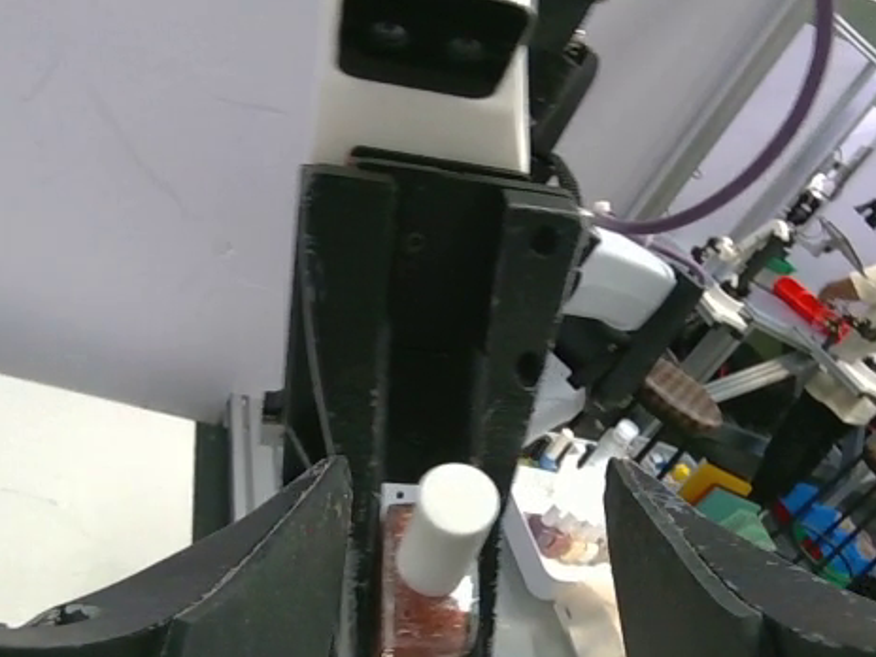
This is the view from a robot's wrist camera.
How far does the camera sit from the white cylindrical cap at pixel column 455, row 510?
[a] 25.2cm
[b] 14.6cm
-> b
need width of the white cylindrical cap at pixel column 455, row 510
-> 1.5cm
